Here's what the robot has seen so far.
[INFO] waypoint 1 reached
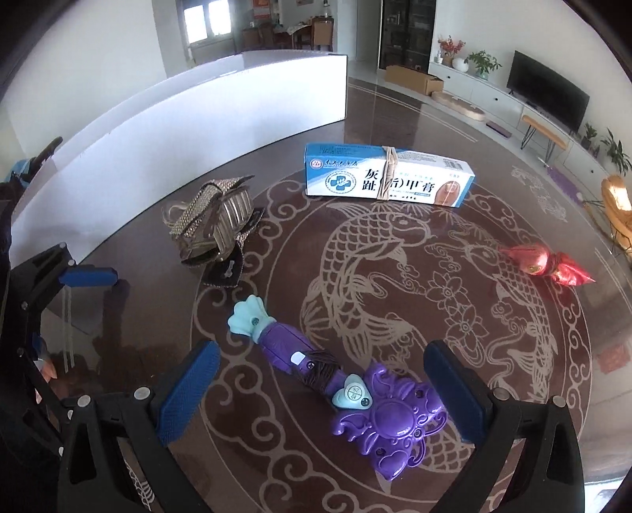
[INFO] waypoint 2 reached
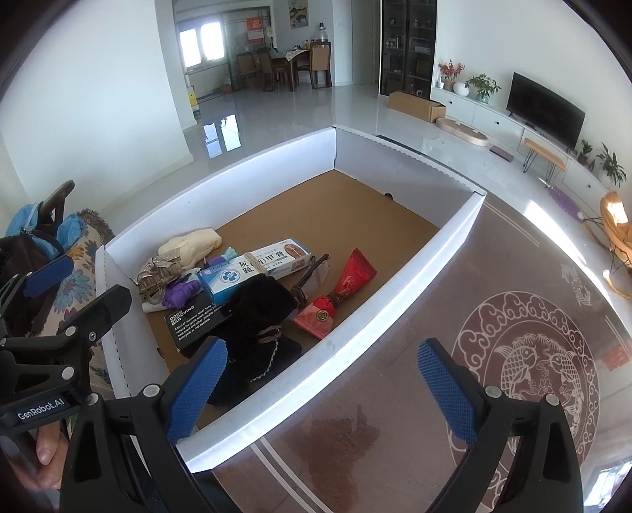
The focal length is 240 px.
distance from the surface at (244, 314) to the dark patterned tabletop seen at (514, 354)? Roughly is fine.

13 inches

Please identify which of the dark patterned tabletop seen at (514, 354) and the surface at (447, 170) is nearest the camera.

The dark patterned tabletop seen at (514, 354)

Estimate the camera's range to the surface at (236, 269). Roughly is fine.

10 inches

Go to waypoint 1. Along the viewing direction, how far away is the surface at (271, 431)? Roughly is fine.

4 inches

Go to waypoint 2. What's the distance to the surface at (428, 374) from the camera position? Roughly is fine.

4 inches

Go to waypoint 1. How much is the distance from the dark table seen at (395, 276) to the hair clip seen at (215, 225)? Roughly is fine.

5 inches

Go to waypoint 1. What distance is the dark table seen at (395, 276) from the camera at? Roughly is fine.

6 inches

